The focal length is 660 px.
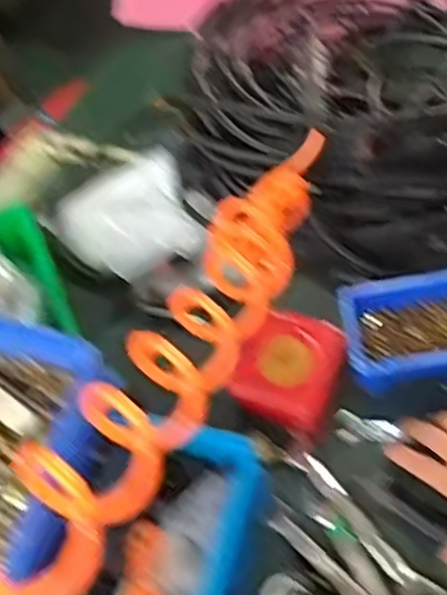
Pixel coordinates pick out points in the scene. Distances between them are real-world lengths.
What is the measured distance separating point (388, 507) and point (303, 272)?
10.77 inches

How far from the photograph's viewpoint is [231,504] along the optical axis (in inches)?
25.69

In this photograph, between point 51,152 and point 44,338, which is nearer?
point 44,338

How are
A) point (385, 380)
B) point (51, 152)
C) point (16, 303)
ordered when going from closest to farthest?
point (385, 380) < point (16, 303) < point (51, 152)

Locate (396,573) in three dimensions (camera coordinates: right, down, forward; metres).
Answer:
(0.161, 0.241, 0.640)

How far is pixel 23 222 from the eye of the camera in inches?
33.26

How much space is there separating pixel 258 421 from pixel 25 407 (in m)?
0.231

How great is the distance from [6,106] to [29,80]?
5.44 inches

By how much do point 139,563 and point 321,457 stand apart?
0.191m

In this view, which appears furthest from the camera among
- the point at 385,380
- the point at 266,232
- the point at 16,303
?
the point at 16,303

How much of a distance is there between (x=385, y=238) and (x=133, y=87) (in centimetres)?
47.3

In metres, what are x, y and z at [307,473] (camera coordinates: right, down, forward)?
(0.089, 0.168, 0.699)

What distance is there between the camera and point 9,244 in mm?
849

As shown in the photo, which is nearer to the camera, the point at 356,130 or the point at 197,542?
the point at 197,542

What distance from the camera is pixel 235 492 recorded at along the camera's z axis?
0.657 m

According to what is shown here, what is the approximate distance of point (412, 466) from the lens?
62.4cm

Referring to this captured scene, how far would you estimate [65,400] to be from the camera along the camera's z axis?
0.667 meters

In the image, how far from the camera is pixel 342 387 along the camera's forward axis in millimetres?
728

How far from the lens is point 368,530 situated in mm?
660

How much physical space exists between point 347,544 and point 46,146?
68.6 cm

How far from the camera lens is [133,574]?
0.654 m

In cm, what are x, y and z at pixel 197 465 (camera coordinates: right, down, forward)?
(-1.8, 14.9, 67.1)

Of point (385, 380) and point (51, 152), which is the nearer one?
point (385, 380)
